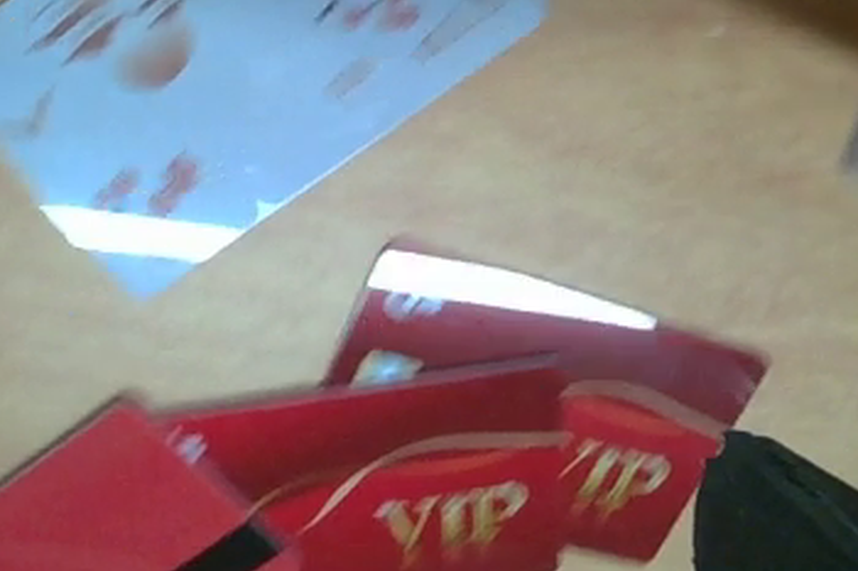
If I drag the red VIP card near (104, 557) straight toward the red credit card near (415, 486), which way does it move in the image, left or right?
Right.
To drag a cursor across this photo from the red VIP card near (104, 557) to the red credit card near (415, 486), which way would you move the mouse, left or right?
Right.
